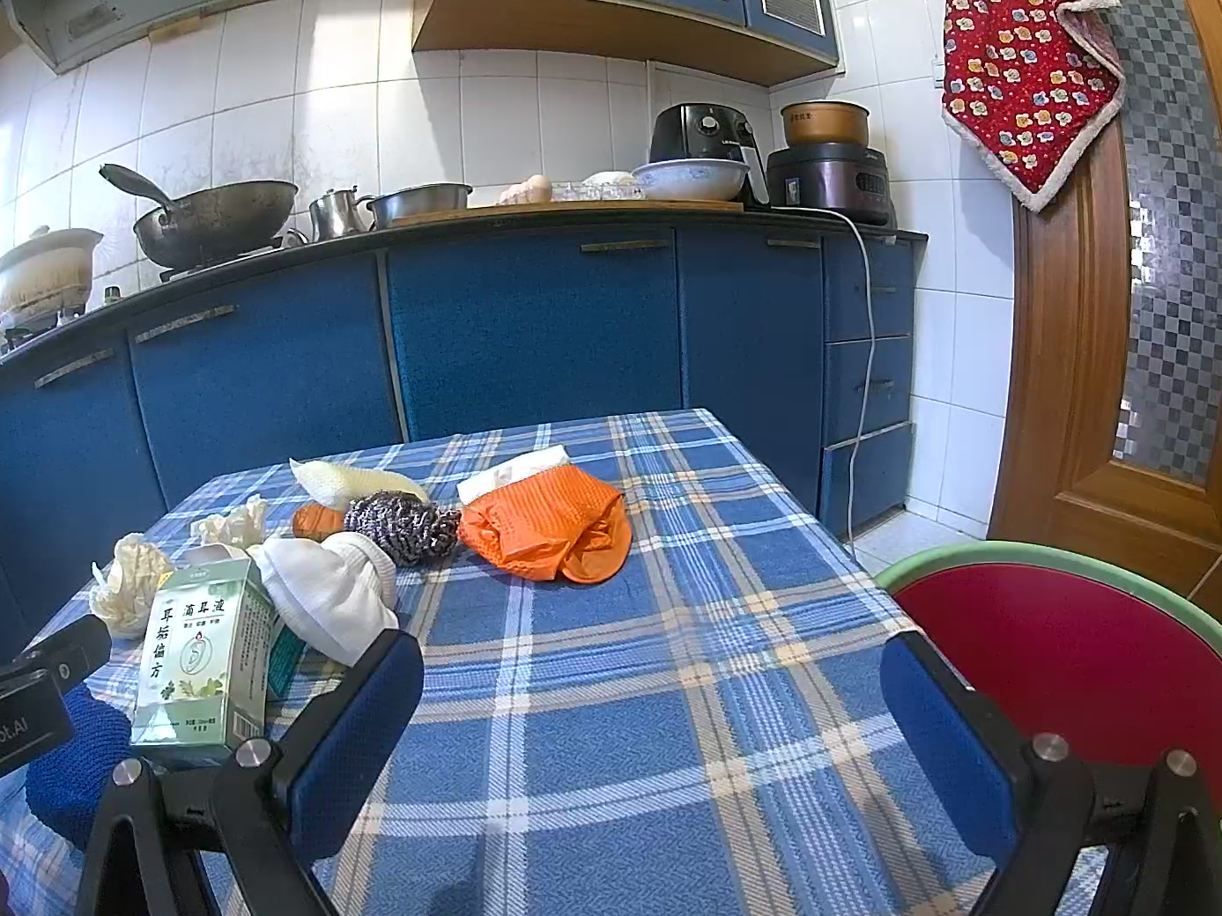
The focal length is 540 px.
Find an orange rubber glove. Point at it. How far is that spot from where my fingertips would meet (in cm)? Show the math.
Where the fingertips would meet: at (660, 626), depth ≈ 12.9 cm
Orange rubber glove: at (556, 520), depth ≈ 26.8 cm
Forward = object depth - fingertip depth = 26.8 - 12.9 = 13.9 cm
Right of the fingertips ≈ -5.1 cm
Down from the fingertips ≈ -1.5 cm
Total distance = √(forward² + right² + down²) = √(13.9² + (-5.1)² + (-1.5)²) = 14.9 cm
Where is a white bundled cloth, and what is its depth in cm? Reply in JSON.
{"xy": [331, 593], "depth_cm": 18.2}
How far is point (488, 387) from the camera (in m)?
0.736
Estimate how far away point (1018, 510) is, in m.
1.111
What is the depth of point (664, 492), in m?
0.347
